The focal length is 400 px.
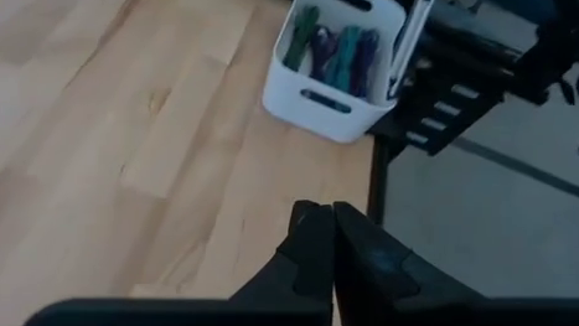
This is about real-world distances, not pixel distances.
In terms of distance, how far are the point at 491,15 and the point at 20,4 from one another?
2.723 meters

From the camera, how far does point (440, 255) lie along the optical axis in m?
1.521

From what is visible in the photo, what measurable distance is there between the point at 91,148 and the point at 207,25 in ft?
0.727

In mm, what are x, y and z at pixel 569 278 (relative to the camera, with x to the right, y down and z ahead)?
(1180, 485, 1660)

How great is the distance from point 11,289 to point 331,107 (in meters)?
0.325

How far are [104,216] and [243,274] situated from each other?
133 mm

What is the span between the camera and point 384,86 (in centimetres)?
46.6

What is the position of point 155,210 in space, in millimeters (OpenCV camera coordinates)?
(-123, 43, 373)

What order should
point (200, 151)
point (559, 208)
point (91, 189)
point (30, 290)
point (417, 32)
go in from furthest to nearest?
1. point (559, 208)
2. point (417, 32)
3. point (200, 151)
4. point (91, 189)
5. point (30, 290)

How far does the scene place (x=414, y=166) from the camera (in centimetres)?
171.1

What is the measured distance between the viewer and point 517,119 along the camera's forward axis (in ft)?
6.970

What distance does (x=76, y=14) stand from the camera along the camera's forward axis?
455 millimetres

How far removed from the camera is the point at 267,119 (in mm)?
463

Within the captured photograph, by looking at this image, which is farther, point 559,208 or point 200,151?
point 559,208

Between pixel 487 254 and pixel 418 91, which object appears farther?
pixel 487 254

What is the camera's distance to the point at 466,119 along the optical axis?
69.0 centimetres

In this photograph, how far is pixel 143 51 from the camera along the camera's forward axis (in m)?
0.458

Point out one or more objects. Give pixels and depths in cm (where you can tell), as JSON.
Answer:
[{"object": "bin", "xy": [315, 115], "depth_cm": 44.7}, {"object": "cables", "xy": [331, 51]}]
